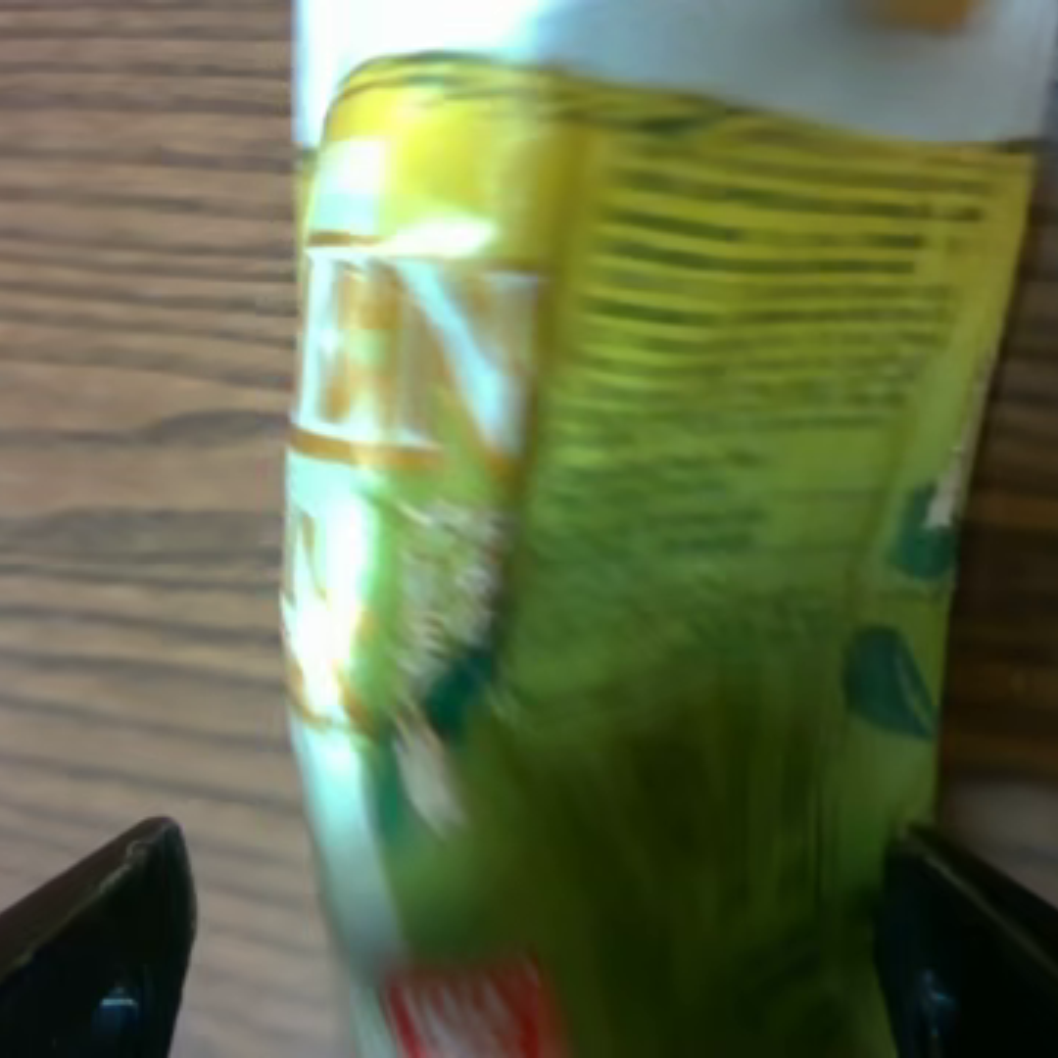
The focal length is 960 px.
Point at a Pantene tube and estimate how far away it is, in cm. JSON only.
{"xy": [665, 204], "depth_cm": 7.3}
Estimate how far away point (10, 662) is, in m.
0.153
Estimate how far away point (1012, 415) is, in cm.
9.4
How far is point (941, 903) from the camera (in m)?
0.080
